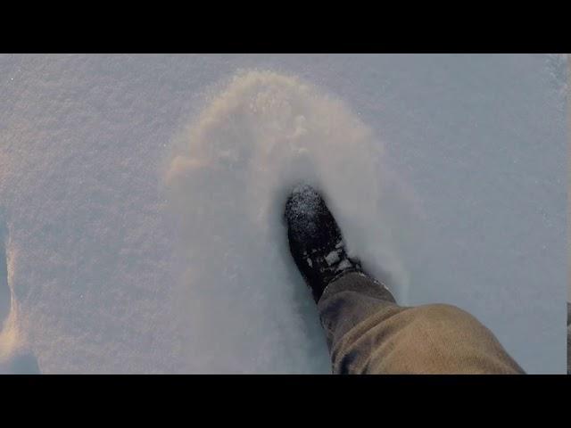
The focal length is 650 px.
Checking the black hiking boot against the khaki trouser leg at (403, 335), the one with less depth is the khaki trouser leg.
Edge to edge, the black hiking boot spans 9.7 centimetres.
